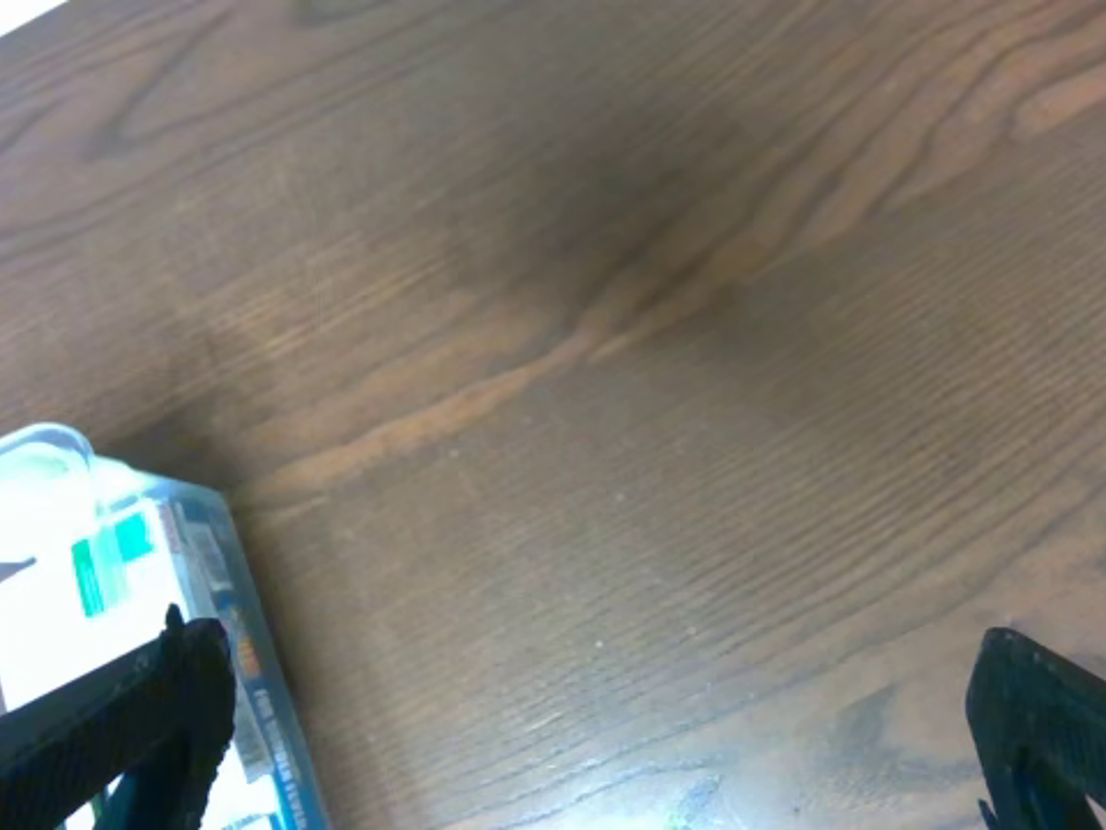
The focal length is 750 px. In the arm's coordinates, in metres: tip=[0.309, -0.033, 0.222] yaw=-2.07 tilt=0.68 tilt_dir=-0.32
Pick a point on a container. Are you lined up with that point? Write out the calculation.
Container: at (40, 545)
Spot straight below the gripper: (681, 622)
Offset right in the picture ≈ -0.269 m
Offset up in the picture ≈ 0.030 m
Picture right, in the arm's axes = (cos(yaw), sin(yaw)) = (cos(-2.07), sin(-2.07)) = (-0.479, -0.878)
Picture up, in the arm's axes = (-sin(yaw), cos(yaw)) = (0.878, -0.479)
Move = offset right × picture right + offset up × picture up = -0.269 × (-0.479, -0.878) + 0.030 × (0.878, -0.479) = (0.155, 0.222) m
Goal = tip + move = (0.309, -0.033) + (0.155, 0.222) = (0.464, 0.189) m
Distance to move = √(0.155² + 0.222²) = 0.271 m
Lined up (within 0.02 m)? 0.271 ≥ 0.02, so no
